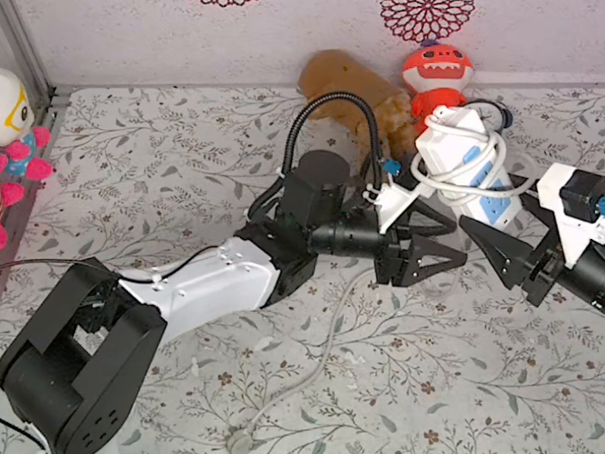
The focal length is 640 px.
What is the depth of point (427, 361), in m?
0.90
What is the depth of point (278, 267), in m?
0.65
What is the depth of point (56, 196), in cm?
108.6
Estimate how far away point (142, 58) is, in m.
1.22
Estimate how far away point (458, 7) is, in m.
1.16
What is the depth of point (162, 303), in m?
0.51
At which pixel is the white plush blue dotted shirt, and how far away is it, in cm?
(0, 111), 94.4 cm
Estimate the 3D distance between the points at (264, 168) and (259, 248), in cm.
47.3
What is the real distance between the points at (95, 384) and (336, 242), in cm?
32.3
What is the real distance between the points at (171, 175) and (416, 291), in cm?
46.0
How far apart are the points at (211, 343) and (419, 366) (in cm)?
29.7
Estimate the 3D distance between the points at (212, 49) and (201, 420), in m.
0.66
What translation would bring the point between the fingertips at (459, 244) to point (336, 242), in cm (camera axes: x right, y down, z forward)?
-14.8, -0.9, -3.9
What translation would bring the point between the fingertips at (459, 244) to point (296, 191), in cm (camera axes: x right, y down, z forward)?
-19.1, -7.0, -9.6
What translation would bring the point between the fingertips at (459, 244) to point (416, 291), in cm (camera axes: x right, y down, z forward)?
-2.0, 10.1, 20.5
